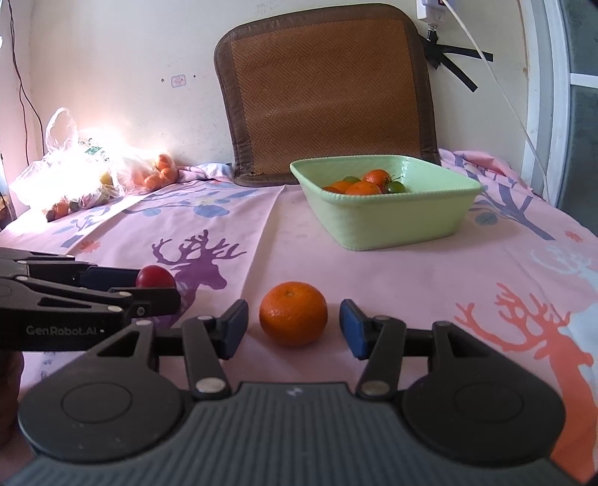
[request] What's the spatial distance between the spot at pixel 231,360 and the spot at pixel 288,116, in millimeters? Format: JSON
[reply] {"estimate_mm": 439}
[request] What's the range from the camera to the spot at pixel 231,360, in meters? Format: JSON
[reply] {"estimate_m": 0.141}
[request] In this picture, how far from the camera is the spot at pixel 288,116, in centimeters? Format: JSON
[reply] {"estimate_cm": 47.0}
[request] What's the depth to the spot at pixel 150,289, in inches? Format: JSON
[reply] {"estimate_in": 5.8}
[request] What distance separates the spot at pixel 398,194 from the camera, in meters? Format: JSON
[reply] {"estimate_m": 0.192}
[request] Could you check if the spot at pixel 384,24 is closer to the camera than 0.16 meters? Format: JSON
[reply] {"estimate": false}
